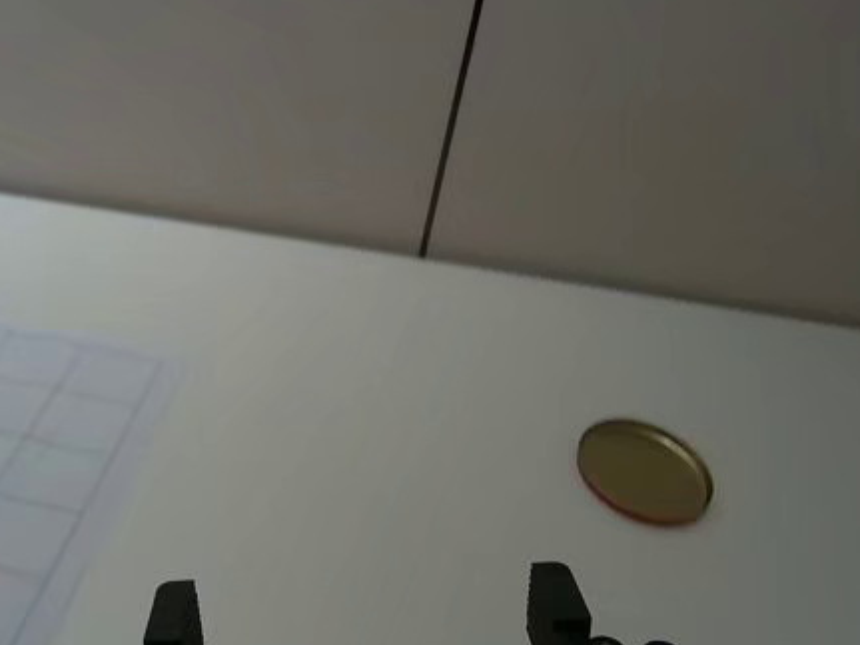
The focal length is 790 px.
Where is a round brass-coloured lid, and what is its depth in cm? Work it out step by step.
Position in the image: (643, 468)
Endpoints: (579, 440), (709, 505)
Size in the image = √((709 - 579)² + (505 - 440)²) = 145 px
Real size ≈ 6.5 cm
Distance from the camera = focal length × real size / size in the image = 790 × 6.5 / 145 = 35.4 cm
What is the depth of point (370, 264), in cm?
46.2
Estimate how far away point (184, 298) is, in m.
0.419
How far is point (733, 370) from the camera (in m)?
0.439
